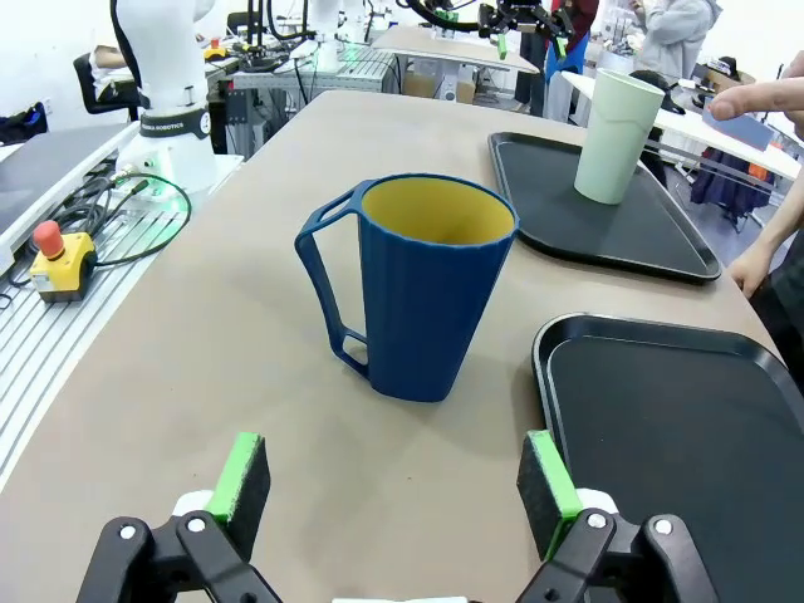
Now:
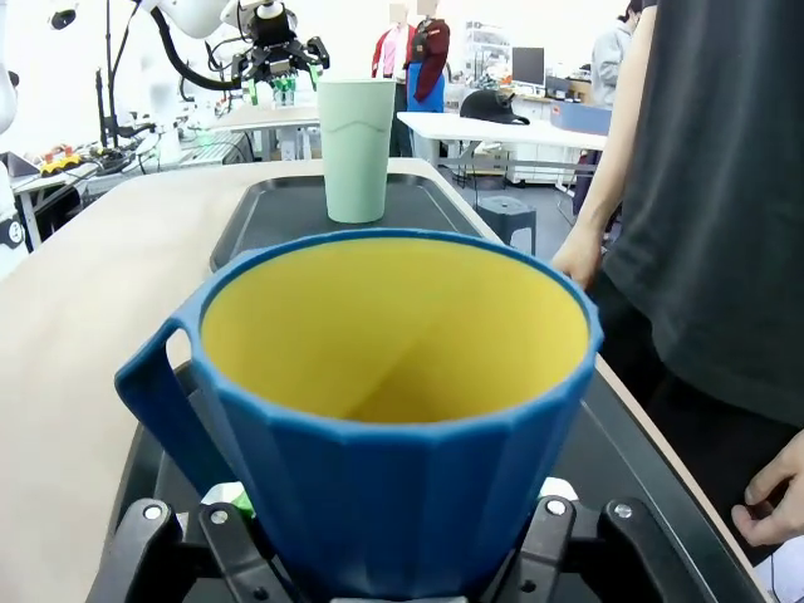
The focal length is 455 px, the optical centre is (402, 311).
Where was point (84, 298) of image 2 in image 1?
hidden
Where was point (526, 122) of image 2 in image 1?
[682, 112]
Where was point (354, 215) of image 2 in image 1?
[604, 196]
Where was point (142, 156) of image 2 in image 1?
[298, 61]
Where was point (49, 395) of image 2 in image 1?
hidden
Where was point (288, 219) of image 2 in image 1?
[541, 183]
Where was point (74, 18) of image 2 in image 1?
out of view
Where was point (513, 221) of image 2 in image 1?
hidden
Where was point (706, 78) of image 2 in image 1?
out of view
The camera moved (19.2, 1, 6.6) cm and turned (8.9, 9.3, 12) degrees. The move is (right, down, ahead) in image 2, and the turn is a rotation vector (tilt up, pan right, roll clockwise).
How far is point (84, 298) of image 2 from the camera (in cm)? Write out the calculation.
Same point in image 1: hidden, so can't triangulate
Depth ≈ 35.7 cm
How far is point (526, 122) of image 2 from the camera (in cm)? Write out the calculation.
Same point in image 1: (682, 112)
Lens distortion: too large to triangulate
Depth ≈ 152.5 cm
